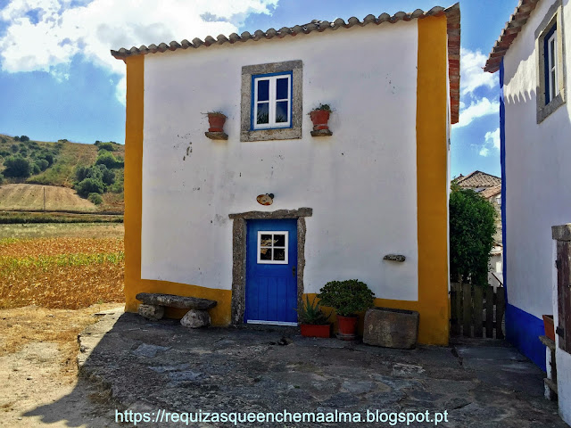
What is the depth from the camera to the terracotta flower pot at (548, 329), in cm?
464.1
